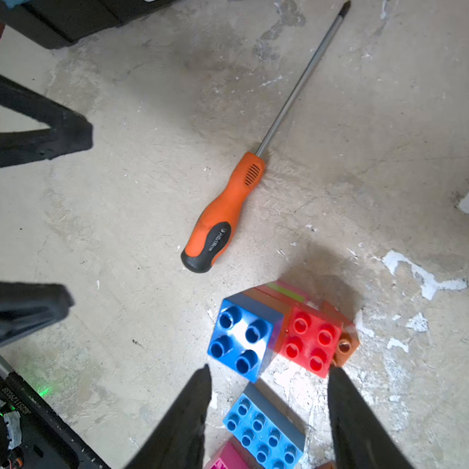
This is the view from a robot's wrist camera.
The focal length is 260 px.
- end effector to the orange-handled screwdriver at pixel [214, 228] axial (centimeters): 13.5
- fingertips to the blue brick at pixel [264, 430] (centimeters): 15.6
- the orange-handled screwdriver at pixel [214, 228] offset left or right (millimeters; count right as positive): -45
